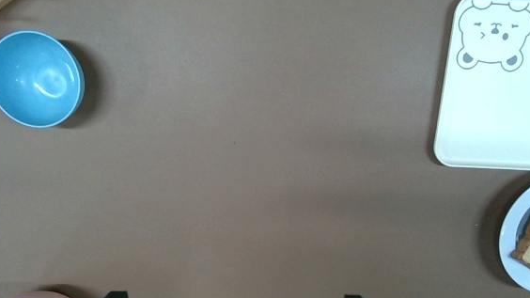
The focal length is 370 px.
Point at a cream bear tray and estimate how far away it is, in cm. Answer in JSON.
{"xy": [497, 117], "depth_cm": 58.4}
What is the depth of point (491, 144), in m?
0.593
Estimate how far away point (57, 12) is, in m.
0.546
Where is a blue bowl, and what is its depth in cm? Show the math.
Pixel: (36, 82)
Edge pixels: (2, 110), (65, 47)
Span in the image = √((65 - 2)² + (110 - 47)²) = 89 px
Physical span ≈ 13.5 cm
Distance from the camera = focal length · physical span / span in the image = 370 · 13.5 / 89 = 56.1 cm
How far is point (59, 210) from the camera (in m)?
0.613
